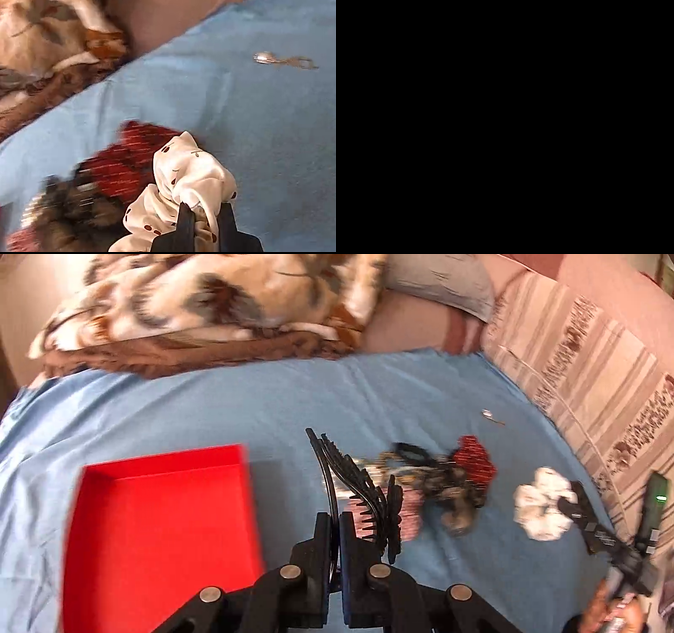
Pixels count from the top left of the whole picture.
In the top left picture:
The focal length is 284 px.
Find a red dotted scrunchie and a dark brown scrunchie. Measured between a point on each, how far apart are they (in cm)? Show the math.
Red dotted scrunchie: pixel (123, 162), depth: about 23.0 cm
Dark brown scrunchie: pixel (72, 219), depth: about 20.6 cm
Offset across the image: about 6.0 cm
Depth offset = 23.0 - 20.6 = 2.4 cm
Total distance = sqrt(offset across the image^2 + depth offset^2) = sqrt(6.0^2 + 2.4^2) = 6.5 cm
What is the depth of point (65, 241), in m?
0.196
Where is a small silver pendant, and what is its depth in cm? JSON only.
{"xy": [282, 59], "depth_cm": 32.5}
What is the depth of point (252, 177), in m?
0.224
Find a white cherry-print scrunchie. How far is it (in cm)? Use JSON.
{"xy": [192, 173], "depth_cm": 12.5}
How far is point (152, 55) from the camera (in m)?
0.507
